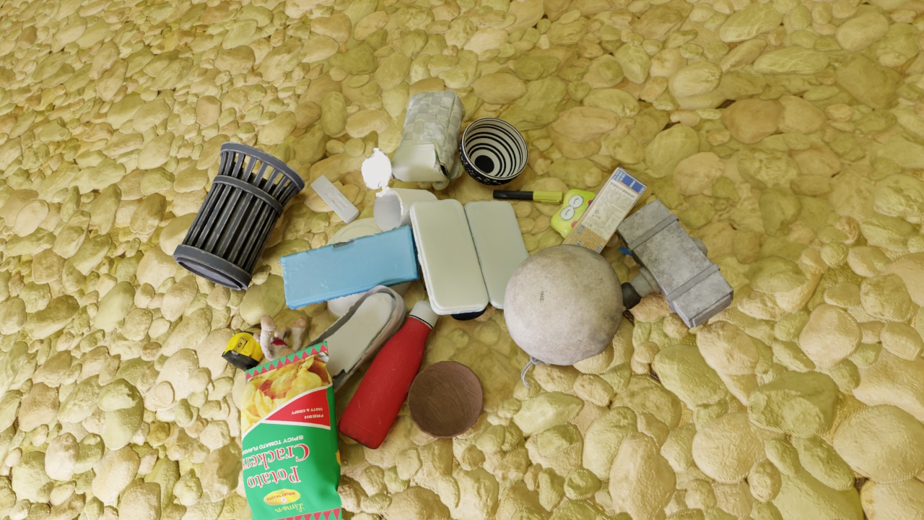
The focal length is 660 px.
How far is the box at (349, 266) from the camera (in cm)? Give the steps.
Edges: (283, 282), (416, 251)
Real size across the view ~ 22.5 cm
Size in the image = sqrt((416 - 283)**2 + (282 - 251)**2) = 137 px
Depth = focal length * real size / size in the image = 660 * 22.5 / 137 = 108.4 cm
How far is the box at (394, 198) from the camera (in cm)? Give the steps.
Edges: (375, 148), (435, 200)
Real size across the view ~ 13.7 cm
Size in the image = sqrt((435 - 375)**2 + (200 - 148)**2) = 79 px
Depth = focal length * real size / size in the image = 660 * 13.7 / 79 = 114.5 cm
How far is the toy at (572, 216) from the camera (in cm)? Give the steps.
Edges: (590, 191), (559, 234)
Real size across the view ~ 8.5 cm
Size in the image = sqrt((590 - 559)**2 + (234 - 191)**2) = 53 px
Depth = focal length * real size / size in the image = 660 * 8.5 / 53 = 105.8 cm
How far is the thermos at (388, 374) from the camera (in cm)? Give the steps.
Edges: (430, 304), (354, 440)
Real size across the view ~ 24.1 cm
Size in the image = sqrt((430 - 354)**2 + (440 - 304)**2) = 156 px
Depth = focal length * real size / size in the image = 660 * 24.1 / 156 = 102.0 cm
